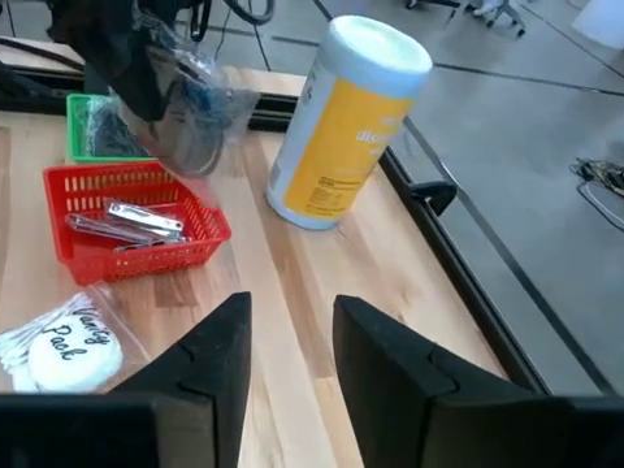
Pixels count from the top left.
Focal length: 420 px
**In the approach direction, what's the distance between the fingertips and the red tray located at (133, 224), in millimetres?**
315 millimetres forward.

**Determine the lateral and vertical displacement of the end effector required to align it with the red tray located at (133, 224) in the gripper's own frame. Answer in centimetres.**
Move 13.3 centimetres to the left and 8.5 centimetres down.

